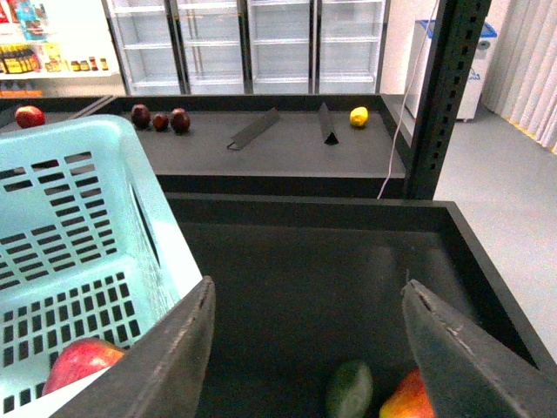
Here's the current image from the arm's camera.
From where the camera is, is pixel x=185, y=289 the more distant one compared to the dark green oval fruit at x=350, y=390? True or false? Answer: false
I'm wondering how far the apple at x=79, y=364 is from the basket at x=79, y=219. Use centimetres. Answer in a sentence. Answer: The apple at x=79, y=364 lies at a distance from the basket at x=79, y=219 of about 17.6 cm.
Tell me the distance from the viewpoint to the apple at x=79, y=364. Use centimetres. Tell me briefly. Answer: The depth of the apple at x=79, y=364 is 28.7 cm.
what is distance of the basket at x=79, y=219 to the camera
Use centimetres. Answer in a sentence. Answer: The distance from the camera to the basket at x=79, y=219 is 39.9 cm.
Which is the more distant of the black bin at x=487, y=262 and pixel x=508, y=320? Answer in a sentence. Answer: Of the black bin at x=487, y=262 and pixel x=508, y=320, the camera is farther from the black bin at x=487, y=262.
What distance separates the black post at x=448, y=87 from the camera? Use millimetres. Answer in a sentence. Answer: Seen from the camera, the black post at x=448, y=87 lies at a depth of 641 mm.
